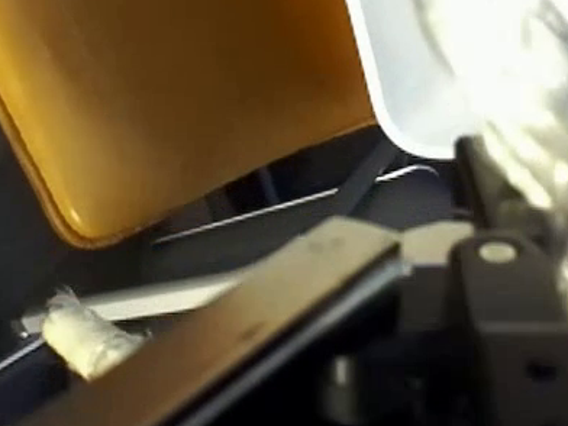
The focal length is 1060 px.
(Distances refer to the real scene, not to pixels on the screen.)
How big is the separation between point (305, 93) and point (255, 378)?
50.6cm

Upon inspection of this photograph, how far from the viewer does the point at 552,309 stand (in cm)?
11.1

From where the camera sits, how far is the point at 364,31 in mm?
500

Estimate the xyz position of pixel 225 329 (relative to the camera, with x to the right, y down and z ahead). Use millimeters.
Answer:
(-6, 12, 115)

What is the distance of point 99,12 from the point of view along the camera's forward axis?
50.3 centimetres

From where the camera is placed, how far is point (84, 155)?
0.503 m

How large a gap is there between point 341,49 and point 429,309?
50.3cm

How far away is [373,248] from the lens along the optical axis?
0.424ft

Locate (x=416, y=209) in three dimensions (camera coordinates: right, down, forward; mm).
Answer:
(146, -5, 1165)

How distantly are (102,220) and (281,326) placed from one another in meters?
0.407

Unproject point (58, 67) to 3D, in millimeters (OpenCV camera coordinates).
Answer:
(-103, -67, 491)

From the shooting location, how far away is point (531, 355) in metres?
0.101

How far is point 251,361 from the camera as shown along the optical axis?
108 mm

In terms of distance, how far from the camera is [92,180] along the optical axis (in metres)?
0.507

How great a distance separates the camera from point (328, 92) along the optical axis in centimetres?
61.7
